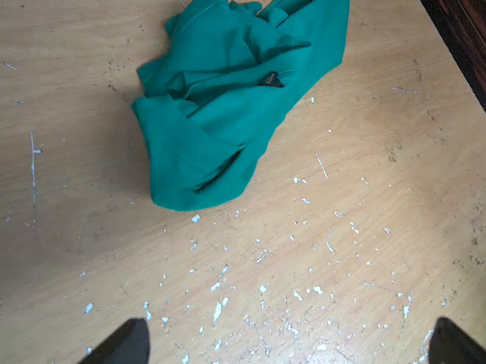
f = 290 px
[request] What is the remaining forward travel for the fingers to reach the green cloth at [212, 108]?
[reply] The green cloth at [212, 108]: 19.1cm.
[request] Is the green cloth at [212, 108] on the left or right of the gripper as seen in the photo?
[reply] Easy: left.
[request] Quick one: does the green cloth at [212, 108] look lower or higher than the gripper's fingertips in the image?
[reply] The green cloth at [212, 108] is higher in the image.
